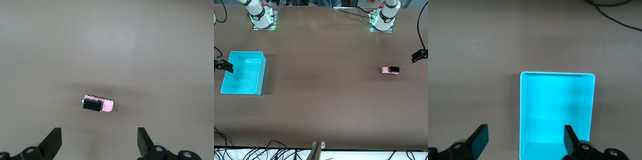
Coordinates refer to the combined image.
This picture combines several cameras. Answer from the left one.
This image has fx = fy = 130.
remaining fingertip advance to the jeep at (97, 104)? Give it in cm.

36 cm

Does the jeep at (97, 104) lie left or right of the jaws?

left

